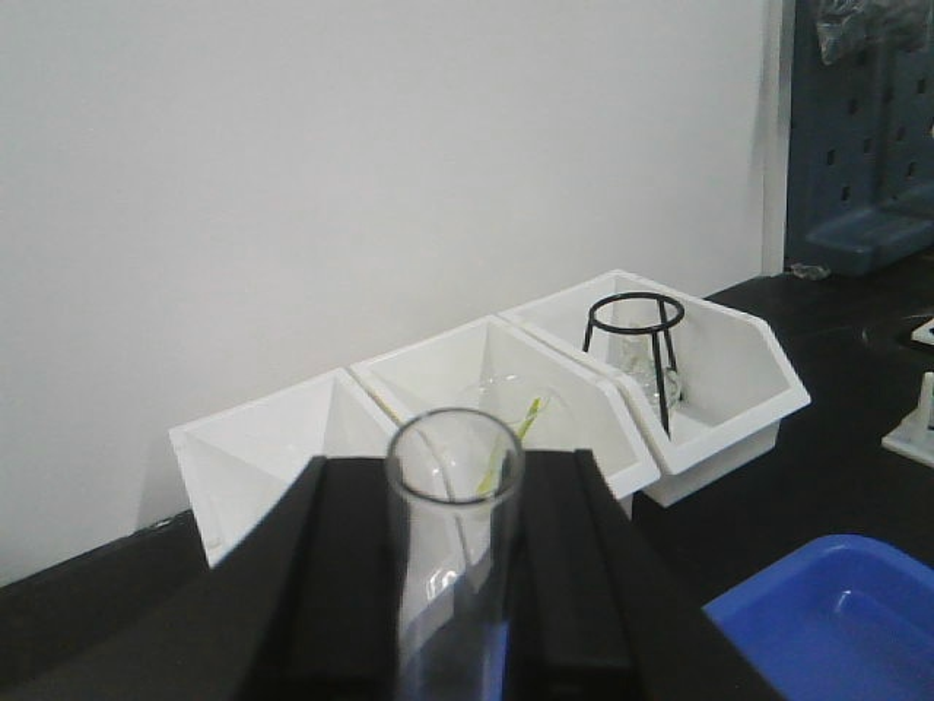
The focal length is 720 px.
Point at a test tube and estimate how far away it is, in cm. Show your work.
Location: (454, 548)
Edges: (397, 554), (511, 554)
Span in pixels = 511 − 397 = 114 px
Real span ≈ 1.5 cm
Distance from the camera = focal length × real span / span in pixels = 720 × 1.5 / 114 = 9.5 cm
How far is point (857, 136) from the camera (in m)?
0.94
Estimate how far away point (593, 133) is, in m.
0.78
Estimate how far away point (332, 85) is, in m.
0.63
